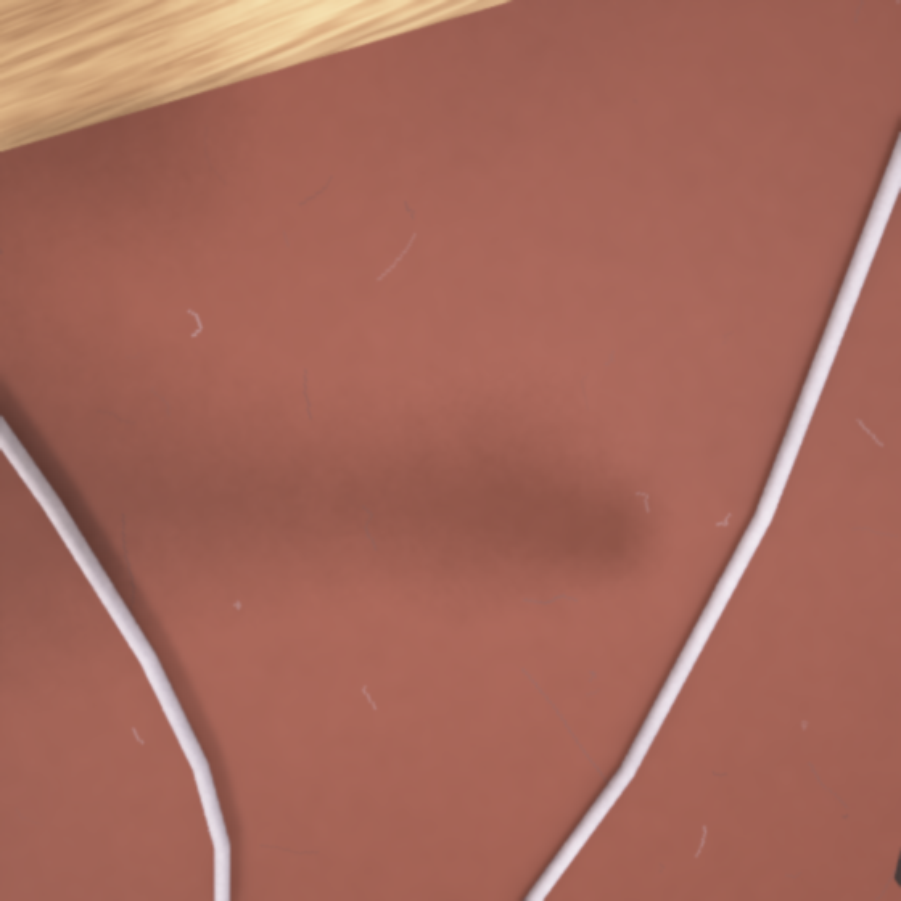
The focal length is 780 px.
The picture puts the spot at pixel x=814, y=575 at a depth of 159 millimetres.
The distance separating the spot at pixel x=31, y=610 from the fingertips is 102 millimetres.
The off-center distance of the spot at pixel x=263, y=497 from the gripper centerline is 34 millimetres to the left.
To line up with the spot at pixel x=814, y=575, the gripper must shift right.
